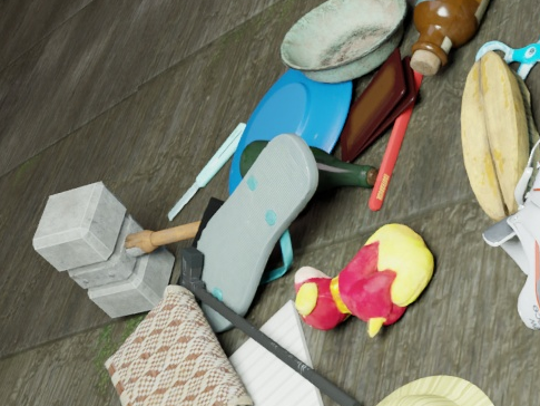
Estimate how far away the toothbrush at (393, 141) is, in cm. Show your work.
Edges: (417, 72), (373, 211)
Actual span across the view ≈ 15.0 cm
Span in pixels = √((417 - 373)² + (211 - 72)²) = 146 px
Focal length ≈ 1020 px
Depth = focal length × actual span / span in pixels = 1020 × 15.0 / 146 = 104.8 cm
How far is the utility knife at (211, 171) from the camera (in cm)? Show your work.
Edges: (245, 126), (169, 221)
Actual span across the view ≈ 15.9 cm
Span in pixels = √((245 - 169)² + (221 - 126)²) = 122 px
Depth = focal length × actual span / span in pixels = 1020 × 15.9 / 122 = 132.9 cm
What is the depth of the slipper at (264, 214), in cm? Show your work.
Edges: (300, 137), (212, 293)
Actual span across the view ≈ 18.4 cm
Span in pixels = √((300 - 212)² + (293 - 137)²) = 179 px
Depth = focal length × actual span / span in pixels = 1020 × 18.4 / 179 = 104.8 cm
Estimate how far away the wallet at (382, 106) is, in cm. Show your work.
Edges: (410, 70), (337, 153)
Actual span across the view ≈ 11.9 cm
Span in pixels = √((410 - 337)² + (153 - 70)²) = 111 px
Depth = focal length × actual span / span in pixels = 1020 × 11.9 / 111 = 109.4 cm
